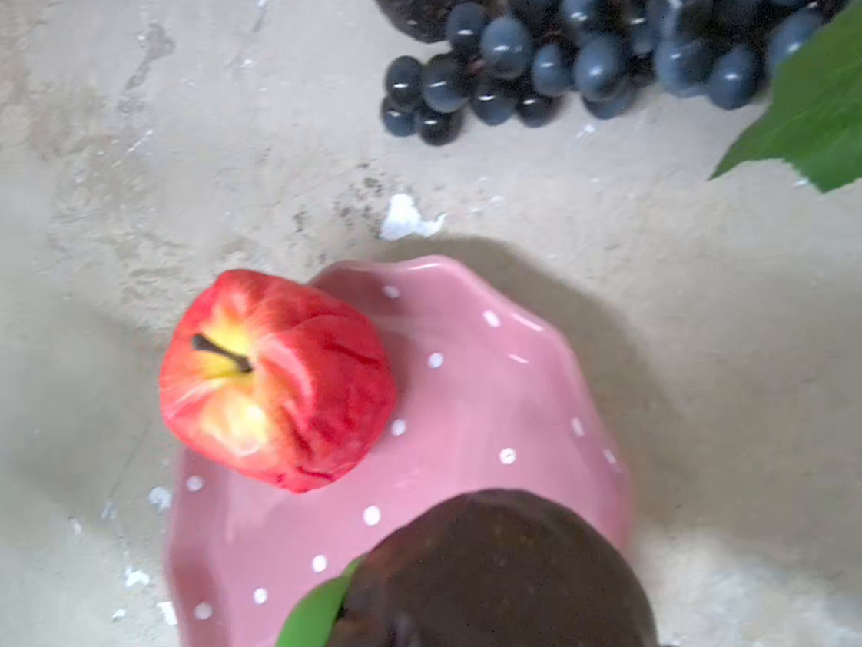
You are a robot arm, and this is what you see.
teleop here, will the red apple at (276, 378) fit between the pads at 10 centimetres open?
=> Yes
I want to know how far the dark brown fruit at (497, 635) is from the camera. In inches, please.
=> Around 2.9 inches.
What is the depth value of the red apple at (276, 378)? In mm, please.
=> The red apple at (276, 378) sits about 154 millimetres away.
